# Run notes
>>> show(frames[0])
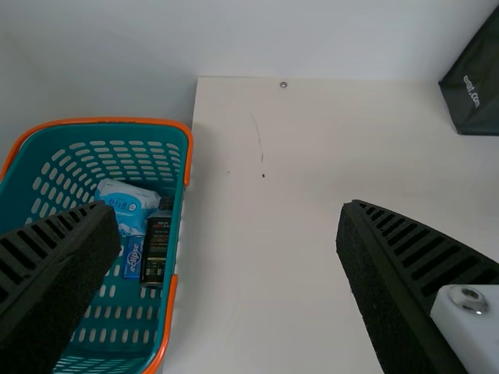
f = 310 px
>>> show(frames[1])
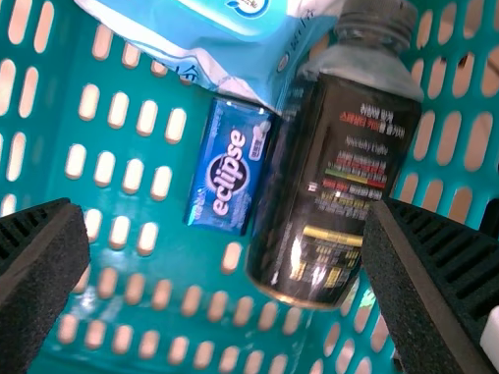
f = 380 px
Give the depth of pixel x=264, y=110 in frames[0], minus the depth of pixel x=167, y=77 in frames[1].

0.34 meters

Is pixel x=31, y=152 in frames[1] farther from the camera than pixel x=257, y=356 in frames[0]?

nope

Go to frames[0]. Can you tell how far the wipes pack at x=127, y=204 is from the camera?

~0.58 meters

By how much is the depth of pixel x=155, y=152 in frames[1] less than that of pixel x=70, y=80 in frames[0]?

0.37 meters

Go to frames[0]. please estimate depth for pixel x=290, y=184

~0.50 meters

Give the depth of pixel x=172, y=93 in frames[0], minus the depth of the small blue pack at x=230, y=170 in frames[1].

0.42 meters

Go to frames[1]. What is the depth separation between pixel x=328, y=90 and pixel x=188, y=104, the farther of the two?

~0.06 meters

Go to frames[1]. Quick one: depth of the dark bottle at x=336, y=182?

~0.19 meters

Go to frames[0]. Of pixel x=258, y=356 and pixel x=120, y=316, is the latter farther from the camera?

yep

